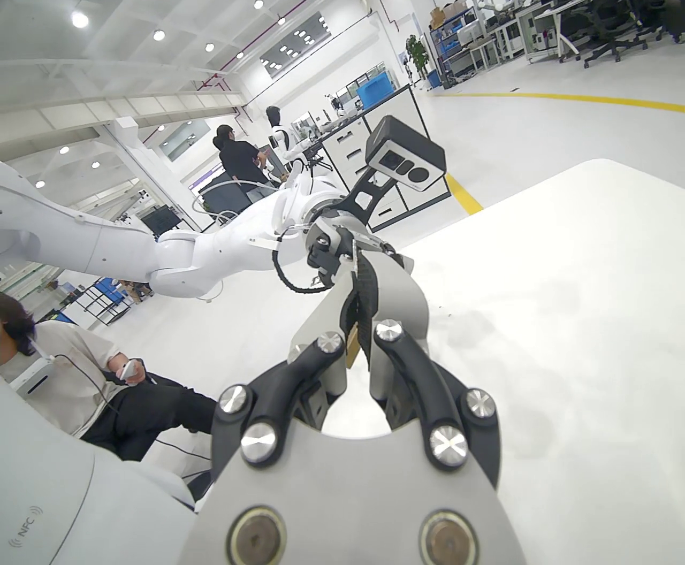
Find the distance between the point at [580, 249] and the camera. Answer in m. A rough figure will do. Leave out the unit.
0.3
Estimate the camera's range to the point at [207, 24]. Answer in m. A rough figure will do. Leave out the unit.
3.8
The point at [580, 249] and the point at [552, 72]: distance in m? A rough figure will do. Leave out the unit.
4.5
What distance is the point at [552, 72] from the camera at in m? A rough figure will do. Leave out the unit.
3.2
